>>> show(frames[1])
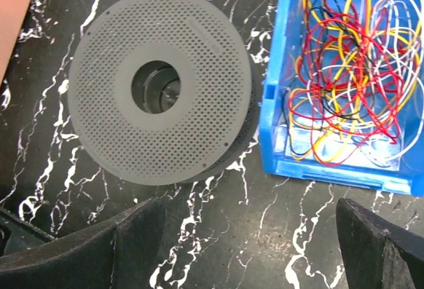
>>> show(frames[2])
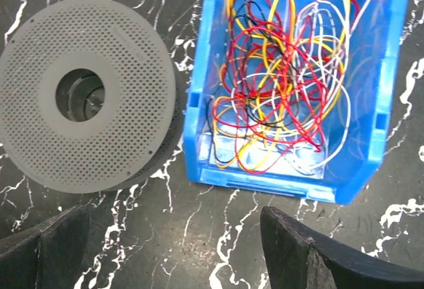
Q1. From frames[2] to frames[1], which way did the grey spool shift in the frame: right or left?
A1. right

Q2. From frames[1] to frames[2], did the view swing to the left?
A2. no

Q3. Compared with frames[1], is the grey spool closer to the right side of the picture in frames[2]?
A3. no

